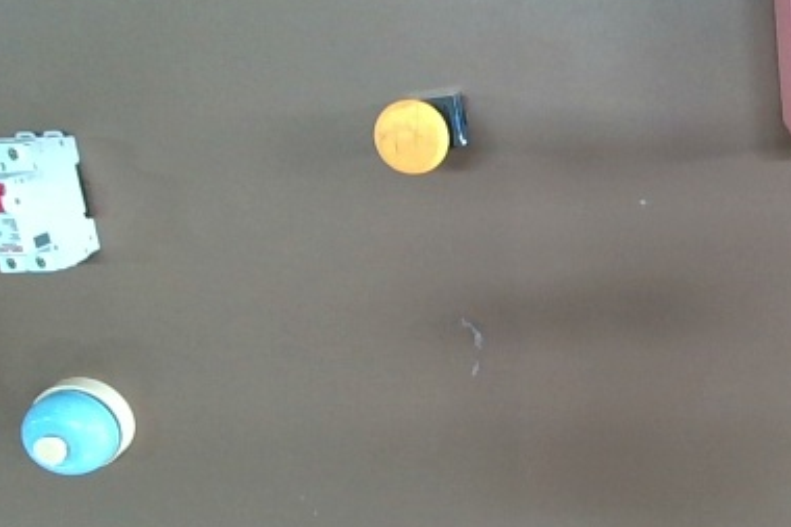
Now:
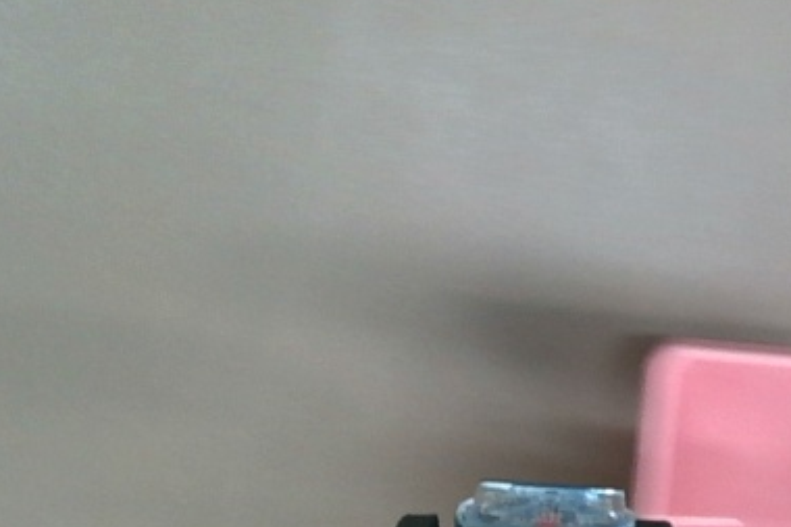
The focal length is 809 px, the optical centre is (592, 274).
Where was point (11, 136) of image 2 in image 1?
out of view
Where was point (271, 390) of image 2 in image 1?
[528, 73]
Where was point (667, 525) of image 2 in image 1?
on the gripper
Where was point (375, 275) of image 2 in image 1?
out of view
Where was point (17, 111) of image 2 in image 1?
out of view
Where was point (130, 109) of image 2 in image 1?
out of view
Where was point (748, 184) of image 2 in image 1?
out of view
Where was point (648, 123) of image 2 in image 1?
out of view
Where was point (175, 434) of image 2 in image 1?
[474, 118]
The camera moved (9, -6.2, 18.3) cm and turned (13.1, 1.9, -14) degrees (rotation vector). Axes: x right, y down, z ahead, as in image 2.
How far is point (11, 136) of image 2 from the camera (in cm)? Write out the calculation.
In image 1: out of view, so can't triangulate
Depth ≈ 31.1 cm
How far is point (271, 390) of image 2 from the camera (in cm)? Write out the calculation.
In image 1: (528, 73)
Lens distortion: small
Corrected for the turn = (528, 73) rotated by (-13.1, -1.9, 14) degrees = (530, 248)
Parallax in x = 530 - 271 = 259 px
Pixels from centre = 530 - 592 = -62 px
Depth = (focal length * move right - pixels from centre * move ahead) / parallax = (809 * 9 - (-62) * 18.3) / 259 = (7281 - (-1134.6)) / 259 = 8415.6 / 259 = 32.5 cm
